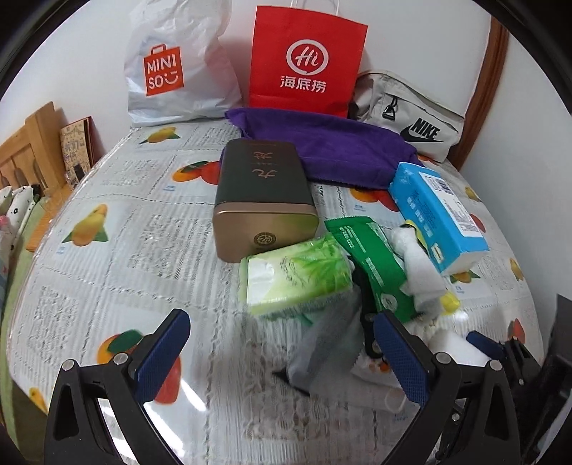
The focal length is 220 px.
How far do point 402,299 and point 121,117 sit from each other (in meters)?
0.800

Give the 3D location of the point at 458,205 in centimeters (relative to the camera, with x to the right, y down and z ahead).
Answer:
(24.1, -5.9, 22.5)

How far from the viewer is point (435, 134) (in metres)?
0.408

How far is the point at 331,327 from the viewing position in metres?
0.151

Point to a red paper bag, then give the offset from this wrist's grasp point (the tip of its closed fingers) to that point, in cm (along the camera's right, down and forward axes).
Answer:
[304, 61], offset (4.5, -41.6, 19.5)

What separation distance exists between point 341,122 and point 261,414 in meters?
0.497

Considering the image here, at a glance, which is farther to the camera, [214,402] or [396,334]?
[214,402]

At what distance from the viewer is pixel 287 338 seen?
160mm

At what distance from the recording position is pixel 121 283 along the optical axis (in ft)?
0.527

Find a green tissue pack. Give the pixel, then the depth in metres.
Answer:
(297, 275), 0.152 metres

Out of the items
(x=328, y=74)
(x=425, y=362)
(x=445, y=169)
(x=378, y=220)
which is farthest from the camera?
(x=445, y=169)

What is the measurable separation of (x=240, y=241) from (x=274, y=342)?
0.275 feet

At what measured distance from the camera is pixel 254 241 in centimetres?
17.6

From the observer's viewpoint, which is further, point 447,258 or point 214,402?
point 447,258

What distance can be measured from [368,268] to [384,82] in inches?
18.52

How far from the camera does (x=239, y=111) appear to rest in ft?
1.115

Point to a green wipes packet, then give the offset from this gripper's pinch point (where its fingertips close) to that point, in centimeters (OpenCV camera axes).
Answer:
[375,265], offset (8.0, -2.1, 4.5)

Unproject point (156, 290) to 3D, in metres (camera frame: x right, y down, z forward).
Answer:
(-0.108, 0.036, 0.163)

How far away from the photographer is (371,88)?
15.13 inches

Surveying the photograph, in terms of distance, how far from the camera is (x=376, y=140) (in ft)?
1.349

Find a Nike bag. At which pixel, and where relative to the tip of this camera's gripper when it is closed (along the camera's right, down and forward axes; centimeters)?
[411,118], offset (30.9, -34.5, 26.0)

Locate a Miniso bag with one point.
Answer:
[172, 68]

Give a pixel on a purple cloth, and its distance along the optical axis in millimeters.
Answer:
(336, 143), 375 millimeters
